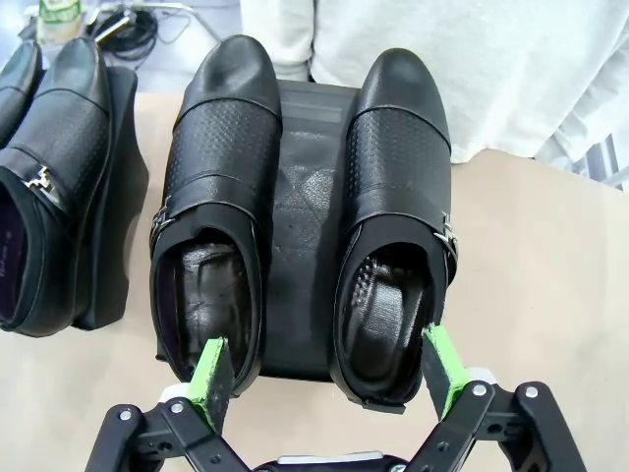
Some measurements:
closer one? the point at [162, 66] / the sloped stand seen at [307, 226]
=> sloped stand seen at [307, 226]
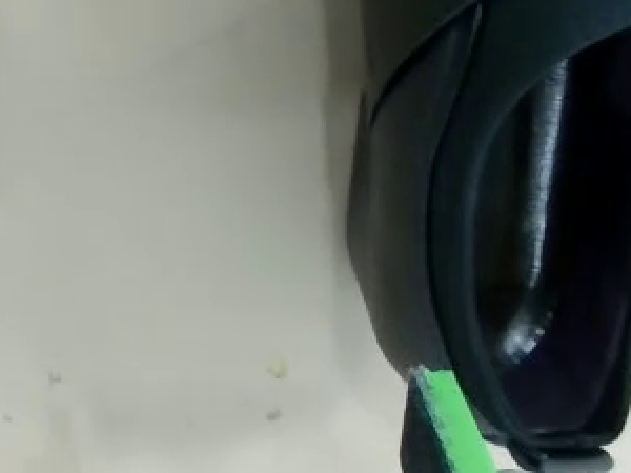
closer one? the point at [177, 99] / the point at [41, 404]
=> point at [177, 99]
